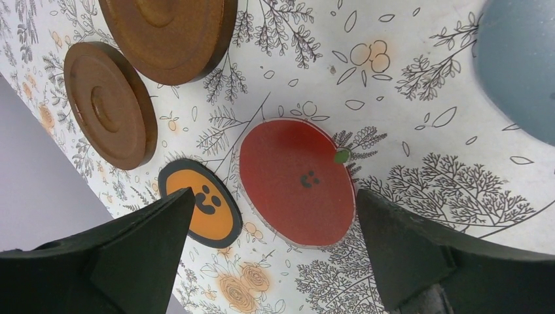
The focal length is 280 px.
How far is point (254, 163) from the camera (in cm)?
18.2
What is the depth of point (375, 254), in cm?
12.4
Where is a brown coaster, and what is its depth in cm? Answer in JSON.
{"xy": [108, 97], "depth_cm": 23.2}
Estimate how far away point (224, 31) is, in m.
0.149
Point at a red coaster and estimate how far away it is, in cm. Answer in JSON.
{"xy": [297, 184], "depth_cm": 17.1}
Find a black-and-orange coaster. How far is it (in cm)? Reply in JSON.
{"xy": [216, 222], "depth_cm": 22.8}
